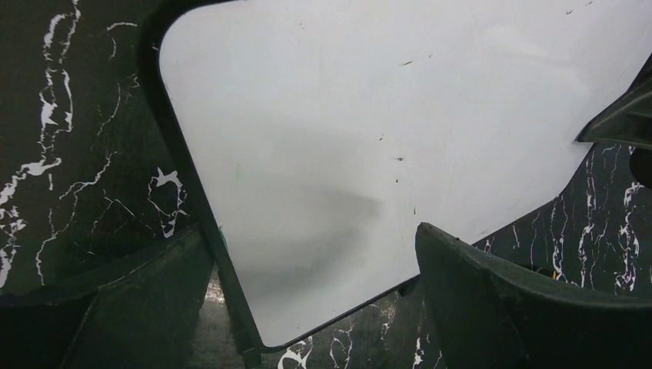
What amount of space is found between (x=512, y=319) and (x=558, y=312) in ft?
0.052

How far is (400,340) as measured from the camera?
1.080 ft

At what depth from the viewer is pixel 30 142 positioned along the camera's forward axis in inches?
8.88

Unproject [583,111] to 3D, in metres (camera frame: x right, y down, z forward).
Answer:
(0.180, -0.052, 0.224)

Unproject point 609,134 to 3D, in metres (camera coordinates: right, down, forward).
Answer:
(0.212, -0.039, 0.240)

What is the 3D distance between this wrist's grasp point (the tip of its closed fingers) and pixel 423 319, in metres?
0.249

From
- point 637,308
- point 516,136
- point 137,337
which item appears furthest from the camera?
point 516,136

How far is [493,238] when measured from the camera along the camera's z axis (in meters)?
0.379

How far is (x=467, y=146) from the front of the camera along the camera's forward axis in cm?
19.1

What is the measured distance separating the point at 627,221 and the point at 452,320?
55.4cm

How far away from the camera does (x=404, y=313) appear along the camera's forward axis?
332 millimetres

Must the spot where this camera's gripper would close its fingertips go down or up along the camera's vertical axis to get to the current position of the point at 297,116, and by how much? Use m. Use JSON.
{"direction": "up", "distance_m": 0.044}

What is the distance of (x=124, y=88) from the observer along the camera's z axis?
0.248 meters

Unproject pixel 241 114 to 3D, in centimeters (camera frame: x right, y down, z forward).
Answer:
(-2.6, -2.4, 11.2)

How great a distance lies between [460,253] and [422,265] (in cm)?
3.9

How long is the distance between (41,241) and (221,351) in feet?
0.500

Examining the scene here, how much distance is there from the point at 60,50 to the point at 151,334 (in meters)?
0.242

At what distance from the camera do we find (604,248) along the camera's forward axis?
1.507 ft

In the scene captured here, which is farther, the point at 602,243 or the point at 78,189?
the point at 602,243

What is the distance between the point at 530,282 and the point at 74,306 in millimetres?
100

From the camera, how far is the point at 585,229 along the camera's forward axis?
445 mm

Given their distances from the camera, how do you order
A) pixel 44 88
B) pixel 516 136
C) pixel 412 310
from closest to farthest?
pixel 516 136 < pixel 44 88 < pixel 412 310

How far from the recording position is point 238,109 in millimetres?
110

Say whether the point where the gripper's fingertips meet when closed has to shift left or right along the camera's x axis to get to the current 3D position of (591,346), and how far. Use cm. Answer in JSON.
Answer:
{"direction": "right", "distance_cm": 4.8}

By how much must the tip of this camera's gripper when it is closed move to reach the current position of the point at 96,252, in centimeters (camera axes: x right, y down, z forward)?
(-15.9, 2.9, 8.8)

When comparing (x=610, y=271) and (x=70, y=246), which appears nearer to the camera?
(x=70, y=246)
